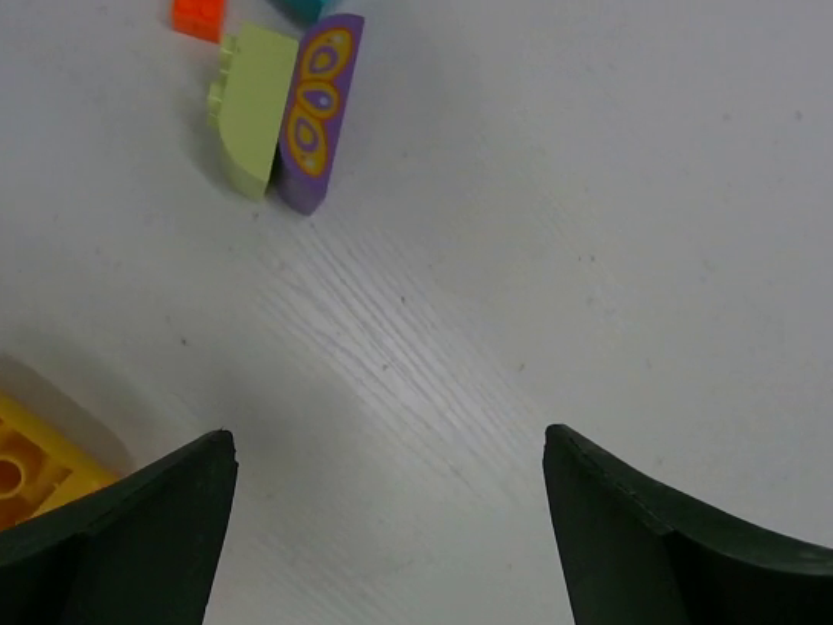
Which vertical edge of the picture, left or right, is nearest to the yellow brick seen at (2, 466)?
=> left
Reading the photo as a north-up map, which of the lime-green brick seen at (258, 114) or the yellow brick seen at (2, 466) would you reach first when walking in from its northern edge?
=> the lime-green brick
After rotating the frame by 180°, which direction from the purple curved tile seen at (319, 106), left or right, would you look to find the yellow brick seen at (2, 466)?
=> right
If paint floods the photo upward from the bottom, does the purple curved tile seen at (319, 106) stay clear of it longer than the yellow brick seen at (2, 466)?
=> yes
